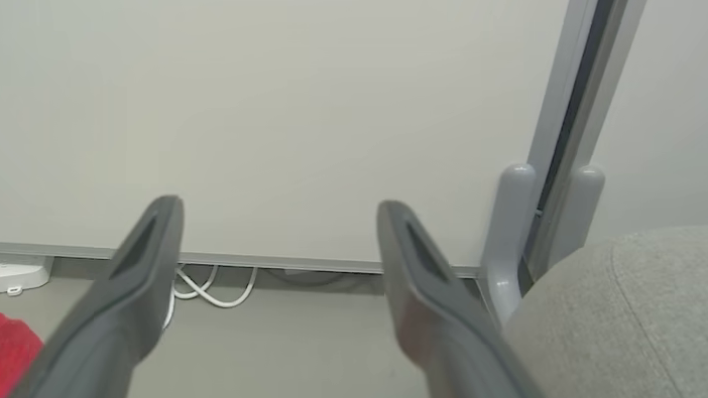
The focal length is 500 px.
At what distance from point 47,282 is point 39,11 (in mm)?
436

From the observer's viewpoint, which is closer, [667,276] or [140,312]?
[140,312]

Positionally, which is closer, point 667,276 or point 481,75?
point 667,276

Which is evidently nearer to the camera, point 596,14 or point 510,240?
point 596,14

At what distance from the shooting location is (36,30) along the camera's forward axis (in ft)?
1.696

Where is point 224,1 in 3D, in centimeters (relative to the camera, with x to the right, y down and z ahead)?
(-13.9, -21.3, 51.2)

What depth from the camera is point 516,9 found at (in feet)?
1.755

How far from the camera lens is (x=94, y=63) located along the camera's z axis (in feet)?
1.775

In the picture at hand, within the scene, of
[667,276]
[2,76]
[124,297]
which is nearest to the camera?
[124,297]

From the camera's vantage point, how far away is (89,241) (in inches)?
26.80

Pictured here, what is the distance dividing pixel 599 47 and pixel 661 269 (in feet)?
1.089

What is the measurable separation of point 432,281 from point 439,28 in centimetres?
50.3

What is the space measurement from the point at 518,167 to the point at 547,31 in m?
0.164

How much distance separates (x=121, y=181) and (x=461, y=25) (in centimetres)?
46.3

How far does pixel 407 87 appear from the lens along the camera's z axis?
0.575 m

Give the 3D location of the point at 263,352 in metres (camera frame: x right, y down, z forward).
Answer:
(-0.124, 0.208, 0.663)

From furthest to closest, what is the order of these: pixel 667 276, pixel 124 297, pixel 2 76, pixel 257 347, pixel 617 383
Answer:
pixel 257 347
pixel 2 76
pixel 667 276
pixel 617 383
pixel 124 297

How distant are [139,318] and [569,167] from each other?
2.089 ft

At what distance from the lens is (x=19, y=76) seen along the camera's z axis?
1.781 ft

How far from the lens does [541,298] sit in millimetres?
375

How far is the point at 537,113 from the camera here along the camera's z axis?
60.0 cm

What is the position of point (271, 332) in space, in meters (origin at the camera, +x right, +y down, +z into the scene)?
(-0.117, 0.189, 0.693)

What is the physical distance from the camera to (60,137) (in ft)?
1.934
